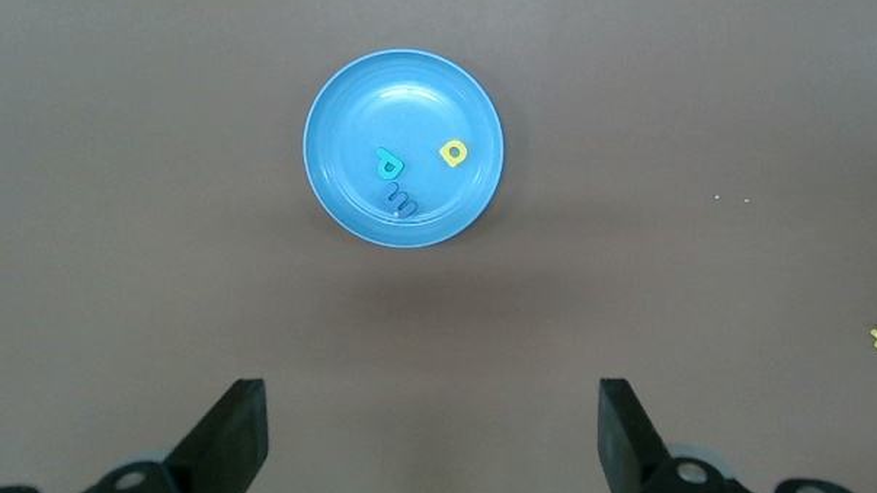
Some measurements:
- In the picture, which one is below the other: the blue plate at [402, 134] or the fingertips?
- The fingertips.
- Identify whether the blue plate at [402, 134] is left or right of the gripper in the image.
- Left.
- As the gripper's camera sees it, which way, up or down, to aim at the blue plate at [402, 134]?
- Up.
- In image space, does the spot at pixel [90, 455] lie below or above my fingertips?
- Below.
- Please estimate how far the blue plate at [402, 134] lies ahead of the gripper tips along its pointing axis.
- ~414 mm.
